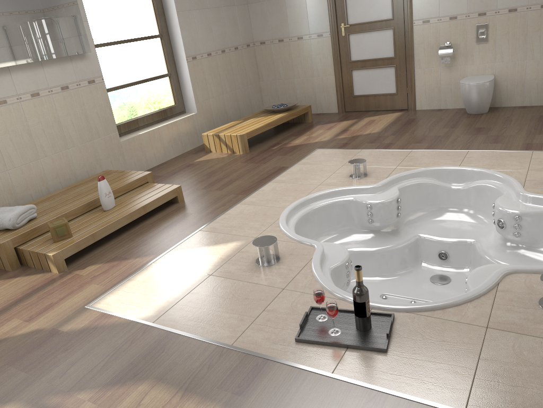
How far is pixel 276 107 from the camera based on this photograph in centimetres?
608

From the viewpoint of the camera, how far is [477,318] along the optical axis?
80.9 inches

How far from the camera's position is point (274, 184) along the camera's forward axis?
4113 millimetres

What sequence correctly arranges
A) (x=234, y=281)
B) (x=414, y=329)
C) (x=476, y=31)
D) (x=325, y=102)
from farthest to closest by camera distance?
1. (x=325, y=102)
2. (x=476, y=31)
3. (x=234, y=281)
4. (x=414, y=329)

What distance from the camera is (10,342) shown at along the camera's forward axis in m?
2.43

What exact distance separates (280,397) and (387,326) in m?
0.59

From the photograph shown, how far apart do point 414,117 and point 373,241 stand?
8.23 ft

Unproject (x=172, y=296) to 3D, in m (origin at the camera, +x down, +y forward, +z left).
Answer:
(0.51, 2.61, 0.55)

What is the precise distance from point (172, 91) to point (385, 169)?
2.95m

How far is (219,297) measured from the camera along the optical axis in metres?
2.53

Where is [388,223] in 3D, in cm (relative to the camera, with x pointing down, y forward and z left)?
(15, 363, -91)

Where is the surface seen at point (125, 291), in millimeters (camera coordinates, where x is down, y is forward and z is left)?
(510, 2750, 854)

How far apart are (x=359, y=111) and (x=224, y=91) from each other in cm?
185

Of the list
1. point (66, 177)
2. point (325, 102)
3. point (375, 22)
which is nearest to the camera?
point (66, 177)

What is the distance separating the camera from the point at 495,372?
5.77 feet

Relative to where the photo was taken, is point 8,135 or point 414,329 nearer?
point 414,329

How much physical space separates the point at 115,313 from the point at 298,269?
1.03m

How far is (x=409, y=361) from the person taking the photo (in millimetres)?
1876

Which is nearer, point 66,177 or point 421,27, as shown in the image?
point 66,177

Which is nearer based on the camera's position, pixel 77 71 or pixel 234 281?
pixel 234 281

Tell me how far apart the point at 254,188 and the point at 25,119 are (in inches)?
80.1

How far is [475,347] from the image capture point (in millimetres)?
1891

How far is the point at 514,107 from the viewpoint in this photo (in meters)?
5.35
